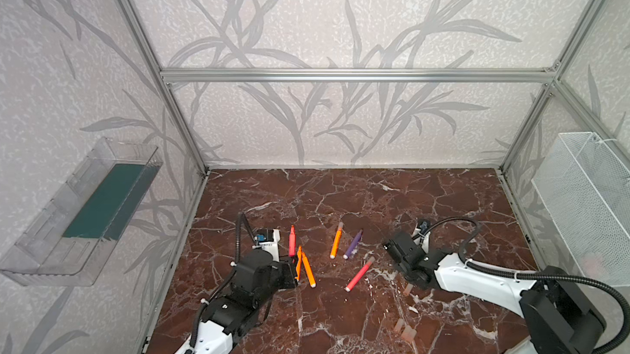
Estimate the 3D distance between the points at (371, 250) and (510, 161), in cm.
68.2
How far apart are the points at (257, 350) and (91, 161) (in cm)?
60.1
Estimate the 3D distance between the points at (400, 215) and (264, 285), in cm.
59.8
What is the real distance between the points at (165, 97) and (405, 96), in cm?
76.8
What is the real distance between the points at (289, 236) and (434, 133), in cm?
67.1
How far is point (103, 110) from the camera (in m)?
0.77
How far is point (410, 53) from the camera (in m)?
0.94
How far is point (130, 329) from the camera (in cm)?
86.2
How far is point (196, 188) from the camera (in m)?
1.24
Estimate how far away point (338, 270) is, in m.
0.96
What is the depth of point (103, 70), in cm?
76.6
